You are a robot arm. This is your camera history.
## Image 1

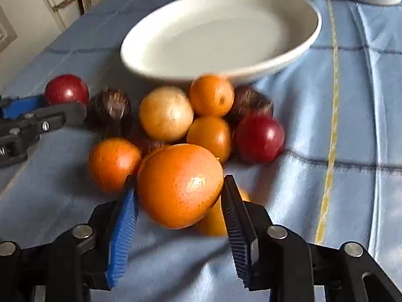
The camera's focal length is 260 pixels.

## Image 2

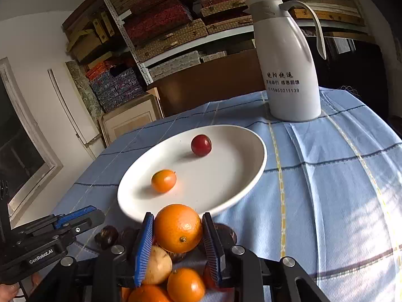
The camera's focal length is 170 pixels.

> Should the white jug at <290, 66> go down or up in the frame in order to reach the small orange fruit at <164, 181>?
down
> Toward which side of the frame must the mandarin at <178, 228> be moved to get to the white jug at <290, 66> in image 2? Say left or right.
right
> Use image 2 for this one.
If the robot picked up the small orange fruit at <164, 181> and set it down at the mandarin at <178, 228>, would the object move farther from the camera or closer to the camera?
closer
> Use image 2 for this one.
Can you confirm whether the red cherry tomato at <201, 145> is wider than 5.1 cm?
No
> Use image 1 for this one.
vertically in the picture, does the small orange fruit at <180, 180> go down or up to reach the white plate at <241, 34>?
up
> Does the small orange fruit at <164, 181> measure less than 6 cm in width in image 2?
Yes
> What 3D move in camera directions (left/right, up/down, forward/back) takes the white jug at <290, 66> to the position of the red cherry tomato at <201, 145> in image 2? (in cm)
left 17.9, down 16.1, forward 7.1
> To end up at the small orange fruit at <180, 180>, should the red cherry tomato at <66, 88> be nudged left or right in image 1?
right
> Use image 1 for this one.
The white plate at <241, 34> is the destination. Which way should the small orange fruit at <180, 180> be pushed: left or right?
right
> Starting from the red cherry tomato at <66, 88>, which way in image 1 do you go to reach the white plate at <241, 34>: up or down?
up
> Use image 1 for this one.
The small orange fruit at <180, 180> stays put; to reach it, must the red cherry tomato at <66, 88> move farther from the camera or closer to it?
closer
